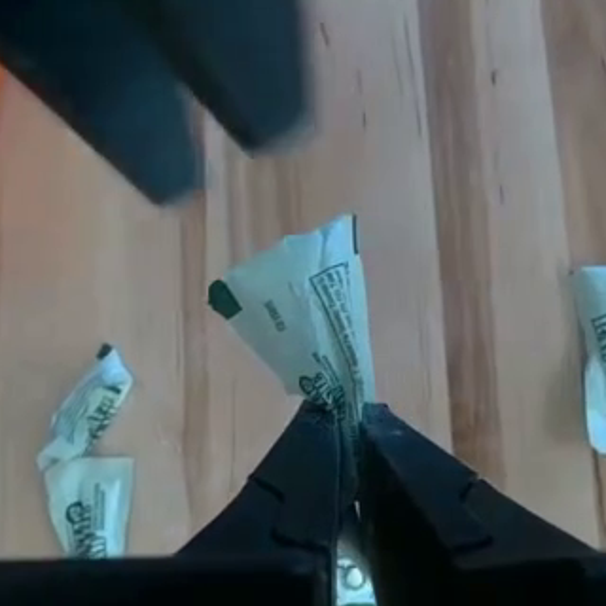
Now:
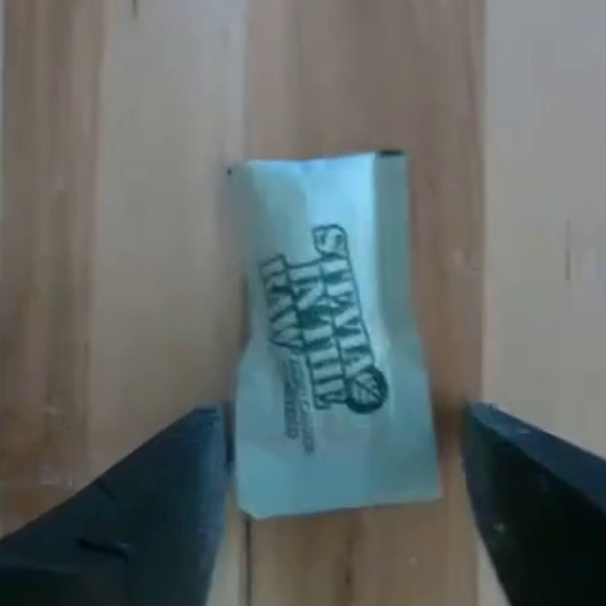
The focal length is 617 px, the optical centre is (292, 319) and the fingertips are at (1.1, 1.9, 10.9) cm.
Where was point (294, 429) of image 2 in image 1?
out of view
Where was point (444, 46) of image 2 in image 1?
out of view
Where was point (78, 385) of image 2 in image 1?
[492, 392]
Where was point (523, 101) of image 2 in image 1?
out of view
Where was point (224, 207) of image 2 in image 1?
[567, 292]
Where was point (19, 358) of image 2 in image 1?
[460, 380]
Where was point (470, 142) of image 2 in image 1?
out of view
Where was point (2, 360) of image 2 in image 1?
[450, 379]
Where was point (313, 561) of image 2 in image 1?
out of view
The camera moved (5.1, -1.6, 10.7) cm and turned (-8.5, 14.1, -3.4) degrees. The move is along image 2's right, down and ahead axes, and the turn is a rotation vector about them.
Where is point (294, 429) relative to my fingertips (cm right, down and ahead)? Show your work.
Same point in image 1: out of view, so can't triangulate
Estimated depth ≈ 10.4 cm
Right of the camera = (x − centre x) × depth ÷ focal length = (294 − 292) × 10.4 ÷ 617 = 0.0 cm
Down from the camera = (y − centre y) × depth ÷ focal length = (429 − 319) × 10.4 ÷ 617 = 1.9 cm
Offset = (right, down, depth) − fingertips = (0.0, 1.9, 10.4) − (1.1, 1.9, 10.9) = (-1.1, 0.0, -0.5) cm
Between the fingers? yes
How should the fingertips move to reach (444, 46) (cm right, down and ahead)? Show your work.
Same point in image 1: out of view, so can't triangulate
Estimated depth ≈ 10.8 cm
Right of the camera = (x − centre x) × depth ÷ focal length = (444 − 292) × 10.8 ÷ 617 = 2.7 cm
Down from the camera = (y − centre y) × depth ÷ focal length = (46 − 319) × 10.8 ÷ 617 = -4.8 cm
Offset = (right, down, depth) − fingertips = (2.7, -4.8, 10.8) − (1.1, 1.9, 10.9) = (1.6, -6.7, -0.1) cm
Between the fingers? no
